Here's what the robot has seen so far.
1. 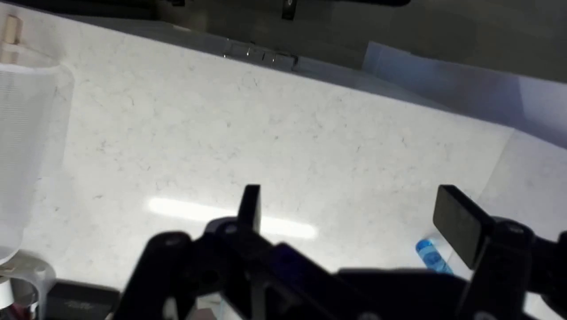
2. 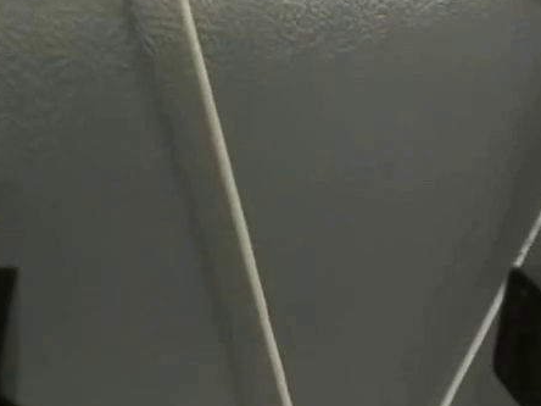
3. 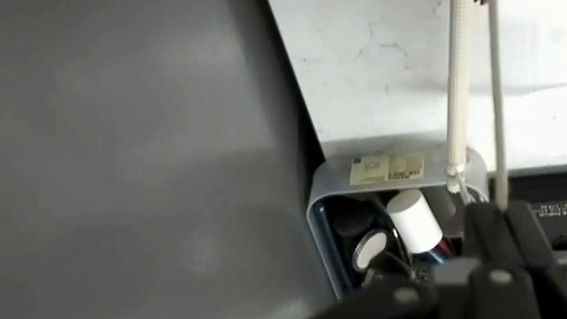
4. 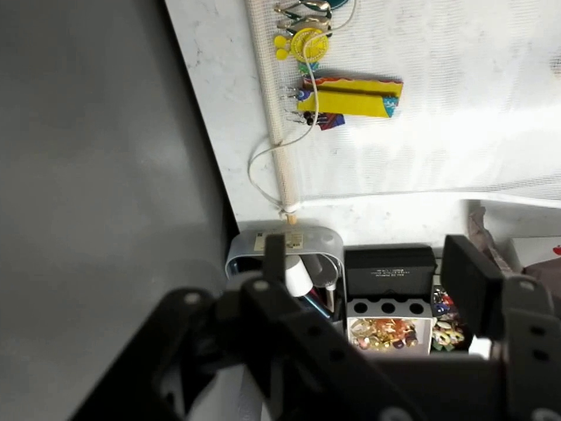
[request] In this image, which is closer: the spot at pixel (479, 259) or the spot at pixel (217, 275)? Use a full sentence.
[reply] Out of the spot at pixel (479, 259) and the spot at pixel (217, 275), closest to the camera is the spot at pixel (479, 259).
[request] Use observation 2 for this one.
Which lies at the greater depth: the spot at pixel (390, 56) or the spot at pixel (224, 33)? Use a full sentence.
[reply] Between the spot at pixel (390, 56) and the spot at pixel (224, 33), the greater distance from the camera belongs to the spot at pixel (390, 56).
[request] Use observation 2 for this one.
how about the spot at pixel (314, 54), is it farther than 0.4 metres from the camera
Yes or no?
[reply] no
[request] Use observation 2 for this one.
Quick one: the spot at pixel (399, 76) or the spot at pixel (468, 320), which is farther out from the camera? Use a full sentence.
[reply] Seen from the camera, of the spot at pixel (468, 320) and the spot at pixel (399, 76) the further one is the spot at pixel (468, 320).
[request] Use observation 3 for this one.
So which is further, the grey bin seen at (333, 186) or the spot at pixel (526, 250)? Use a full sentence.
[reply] Of the grey bin seen at (333, 186) and the spot at pixel (526, 250), the camera is farther from the grey bin seen at (333, 186).
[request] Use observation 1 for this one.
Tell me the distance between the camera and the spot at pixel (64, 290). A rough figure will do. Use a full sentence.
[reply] The spot at pixel (64, 290) lies at roughly 0.59 metres from the camera.
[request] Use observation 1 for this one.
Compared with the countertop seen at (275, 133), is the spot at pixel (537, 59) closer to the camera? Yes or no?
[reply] no
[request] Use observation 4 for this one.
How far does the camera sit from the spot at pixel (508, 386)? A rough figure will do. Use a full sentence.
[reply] The distance from the camera to the spot at pixel (508, 386) is 0.08 metres.
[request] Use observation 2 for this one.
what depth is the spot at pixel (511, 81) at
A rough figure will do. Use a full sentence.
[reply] Judging by eye, the spot at pixel (511, 81) is 0.35 metres from the camera.
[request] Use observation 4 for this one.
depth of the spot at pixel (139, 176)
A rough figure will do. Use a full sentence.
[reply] The z-distance from the camera to the spot at pixel (139, 176) is 0.35 metres.
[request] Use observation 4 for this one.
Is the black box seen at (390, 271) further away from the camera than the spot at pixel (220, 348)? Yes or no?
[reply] yes
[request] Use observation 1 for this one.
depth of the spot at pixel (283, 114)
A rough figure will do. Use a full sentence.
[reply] The camera is separated from the spot at pixel (283, 114) by 0.50 metres.
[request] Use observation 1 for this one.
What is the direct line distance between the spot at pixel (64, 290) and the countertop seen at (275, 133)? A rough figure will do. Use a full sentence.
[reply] The straight-line distance between the spot at pixel (64, 290) and the countertop seen at (275, 133) is 0.48 metres.
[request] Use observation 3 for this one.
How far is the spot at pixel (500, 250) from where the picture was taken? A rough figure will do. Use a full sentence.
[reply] In camera coordinates, the spot at pixel (500, 250) has a depth of 0.14 metres.
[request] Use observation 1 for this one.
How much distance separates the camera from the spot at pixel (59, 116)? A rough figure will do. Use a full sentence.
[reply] Measured from the camera, the spot at pixel (59, 116) is 0.49 metres away.
